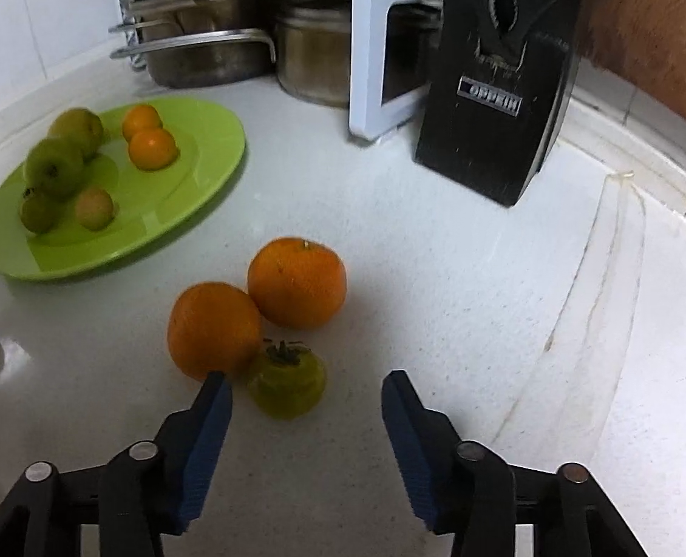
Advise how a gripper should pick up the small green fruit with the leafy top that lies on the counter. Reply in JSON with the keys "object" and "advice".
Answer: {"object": "small green fruit with a leafy top", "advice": "Close the fingers gently around its sides, avoid squeezing hard enough to bruise it, and take care not to knock the orange fruits beside it."}
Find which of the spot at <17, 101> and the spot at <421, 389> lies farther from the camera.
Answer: The spot at <17, 101>
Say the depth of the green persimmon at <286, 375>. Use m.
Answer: About 0.13 metres
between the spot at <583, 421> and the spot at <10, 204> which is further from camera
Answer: The spot at <10, 204>
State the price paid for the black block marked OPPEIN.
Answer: I can't tell from the photo what was paid for the black block.
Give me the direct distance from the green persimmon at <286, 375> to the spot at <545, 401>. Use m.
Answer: About 0.12 metres
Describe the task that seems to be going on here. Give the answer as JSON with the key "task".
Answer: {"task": "The gripper seems to be about to pick up a fruit from the counter, possibly to move it to the green plate."}
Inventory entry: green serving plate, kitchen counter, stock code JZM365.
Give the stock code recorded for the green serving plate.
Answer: The stock code recorded for the green serving plate is JZM365.
